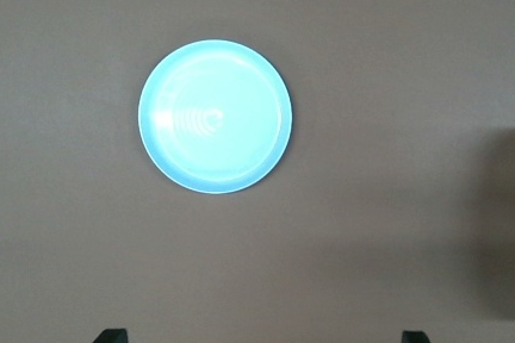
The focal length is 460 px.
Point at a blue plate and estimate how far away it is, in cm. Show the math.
Position in the image: (213, 105)
Edges: (138, 117), (291, 117)
Span in pixels = 291 - 138 = 153 px
Real span: about 18.6 cm
Depth = focal length * real span / span in pixels = 460 * 18.6 / 153 = 55.9 cm
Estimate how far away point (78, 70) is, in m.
0.564
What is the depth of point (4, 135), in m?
0.565
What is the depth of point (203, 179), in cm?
57.5
